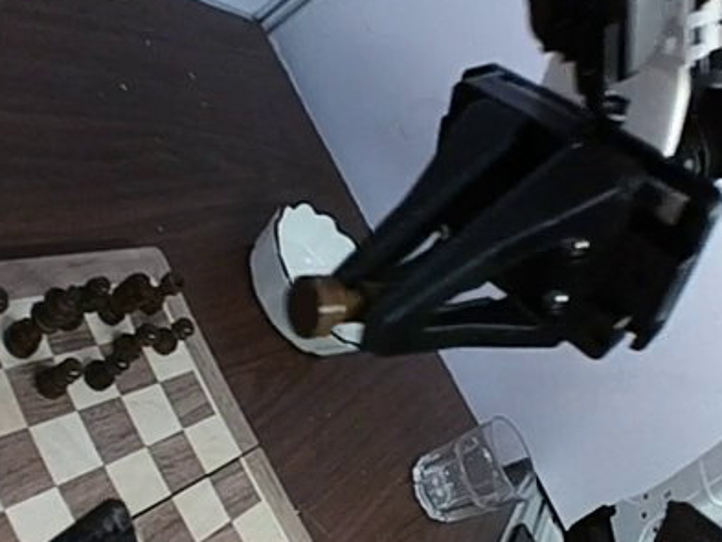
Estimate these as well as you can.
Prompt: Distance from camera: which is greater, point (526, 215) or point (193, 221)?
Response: Point (193, 221)

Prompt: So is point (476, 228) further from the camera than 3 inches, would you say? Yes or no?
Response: Yes

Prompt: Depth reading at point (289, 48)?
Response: 33.3 inches

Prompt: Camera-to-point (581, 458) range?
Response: 29.6 inches

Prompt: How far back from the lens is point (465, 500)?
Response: 20.6 inches

